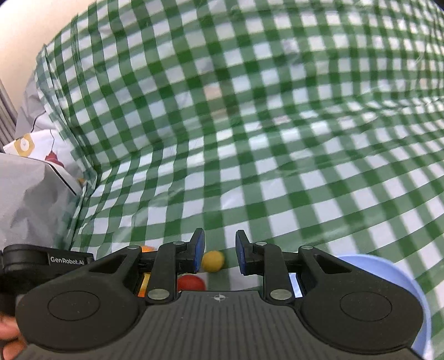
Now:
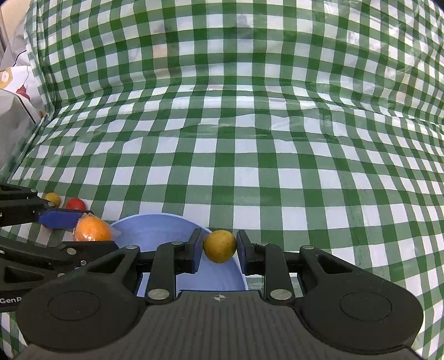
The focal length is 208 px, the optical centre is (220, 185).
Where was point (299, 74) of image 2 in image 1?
[346, 89]
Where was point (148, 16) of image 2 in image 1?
[192, 54]
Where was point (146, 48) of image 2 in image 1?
[196, 90]
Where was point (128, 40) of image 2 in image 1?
[173, 85]
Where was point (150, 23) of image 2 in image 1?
[195, 61]
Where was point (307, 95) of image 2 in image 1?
[362, 107]
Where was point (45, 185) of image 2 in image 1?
hidden
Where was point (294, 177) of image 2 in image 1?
[397, 186]
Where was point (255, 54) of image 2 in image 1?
[308, 79]
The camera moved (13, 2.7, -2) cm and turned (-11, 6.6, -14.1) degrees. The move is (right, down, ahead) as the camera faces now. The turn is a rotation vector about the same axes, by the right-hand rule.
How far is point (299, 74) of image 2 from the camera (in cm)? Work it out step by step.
Match in image 1: (346, 89)
Lens distortion: too large to triangulate
Estimated depth: about 39.3 cm
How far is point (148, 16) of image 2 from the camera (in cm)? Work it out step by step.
Match in image 1: (192, 54)
Lens distortion: too large to triangulate
Estimated depth: about 30.7 cm
